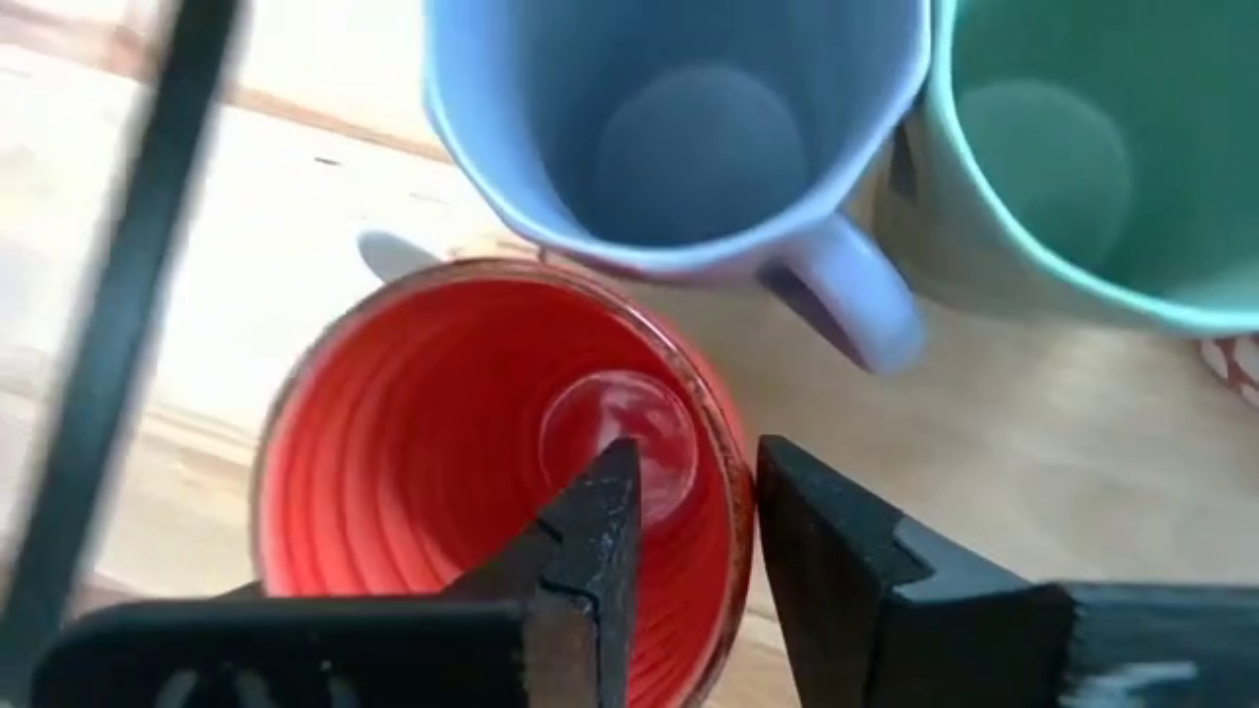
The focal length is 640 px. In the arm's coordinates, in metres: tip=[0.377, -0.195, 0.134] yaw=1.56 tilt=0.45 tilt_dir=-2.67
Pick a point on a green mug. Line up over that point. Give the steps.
Green mug: at (1092, 166)
Spot straight below the gripper: (740, 425)
Gap right in the image ≈ 0.103 m
Gap up in the image ≈ 0.078 m
Image right, in the arm's axes = (cos(yaw), sin(yaw)) = (cos(1.56), sin(1.56)) = (0.011, 1.000)
Image up, in the arm's axes = (-sin(yaw), cos(yaw)) = (-1.000, 0.011)
Move = gap right · image right + gap up · image up = 0.103 · (0.011, 1.000) + 0.078 · (-1.000, 0.011) = (-0.077, 0.104) m
Target = tip + move = (0.377, -0.195) + (-0.077, 0.104) = (0.300, -0.091) m
Distance to move = √((-0.077)² + 0.104²) = 0.129 m
Lined up before the move (within 0.02 m)? 0.129 ≥ 0.02, so no
